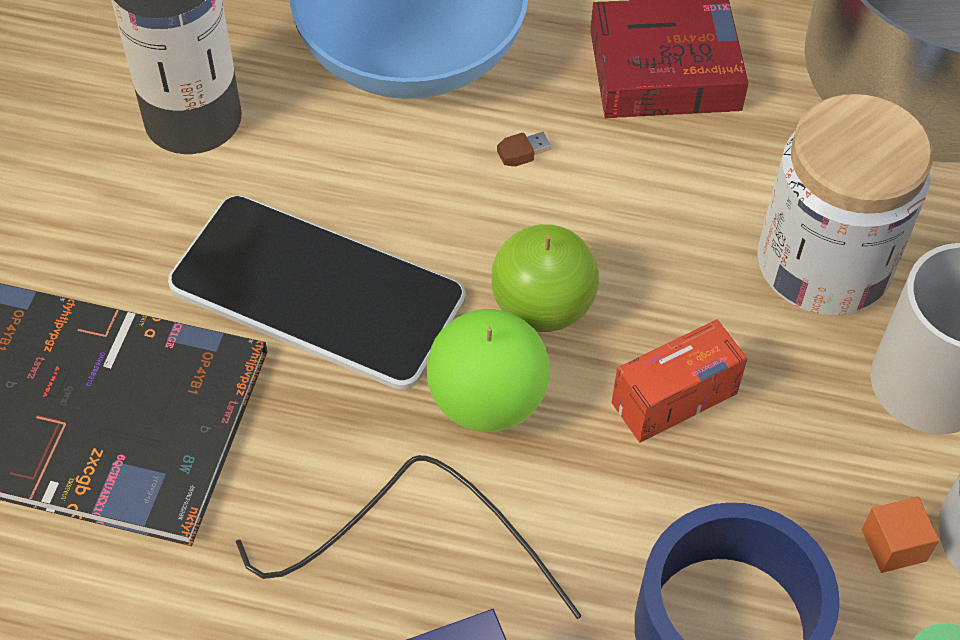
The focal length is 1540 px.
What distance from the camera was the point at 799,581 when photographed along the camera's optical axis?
0.756 m

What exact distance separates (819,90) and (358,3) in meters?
0.298

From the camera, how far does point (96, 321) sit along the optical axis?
2.784 ft

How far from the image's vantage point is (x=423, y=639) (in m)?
0.700

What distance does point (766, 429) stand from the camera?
0.828m

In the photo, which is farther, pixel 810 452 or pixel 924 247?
pixel 924 247

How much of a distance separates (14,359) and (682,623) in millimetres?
383

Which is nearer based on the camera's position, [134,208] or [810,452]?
[810,452]

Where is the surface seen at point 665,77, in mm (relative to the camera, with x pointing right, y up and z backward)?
(113, 147, -933)

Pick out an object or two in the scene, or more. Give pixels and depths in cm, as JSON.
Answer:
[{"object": "USB stick", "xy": [522, 148], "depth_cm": 92.2}, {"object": "box", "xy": [678, 380], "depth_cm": 80.0}]

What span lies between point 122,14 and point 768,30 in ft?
1.348

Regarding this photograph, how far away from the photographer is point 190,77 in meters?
0.876

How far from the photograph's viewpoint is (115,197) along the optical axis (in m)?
0.911

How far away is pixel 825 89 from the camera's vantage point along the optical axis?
0.950m

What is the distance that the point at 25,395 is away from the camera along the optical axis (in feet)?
2.697

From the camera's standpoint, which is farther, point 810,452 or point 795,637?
point 810,452

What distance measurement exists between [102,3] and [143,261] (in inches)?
8.36

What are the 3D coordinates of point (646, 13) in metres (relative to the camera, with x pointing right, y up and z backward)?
(0.104, 0.192, -0.962)
